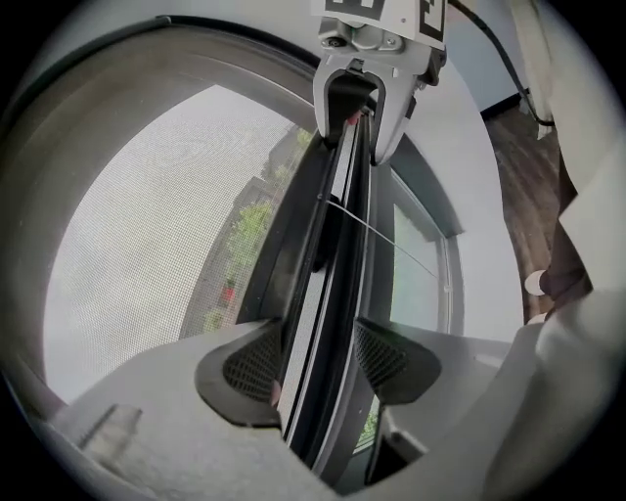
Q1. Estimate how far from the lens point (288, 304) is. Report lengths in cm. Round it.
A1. About 9 cm

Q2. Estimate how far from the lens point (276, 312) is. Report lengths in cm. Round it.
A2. About 9 cm

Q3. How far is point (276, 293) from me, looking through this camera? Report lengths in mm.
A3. About 92 mm

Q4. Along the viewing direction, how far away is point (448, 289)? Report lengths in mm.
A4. About 637 mm

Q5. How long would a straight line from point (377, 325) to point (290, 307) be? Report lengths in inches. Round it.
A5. About 2 in

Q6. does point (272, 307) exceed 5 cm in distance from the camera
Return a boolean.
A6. True

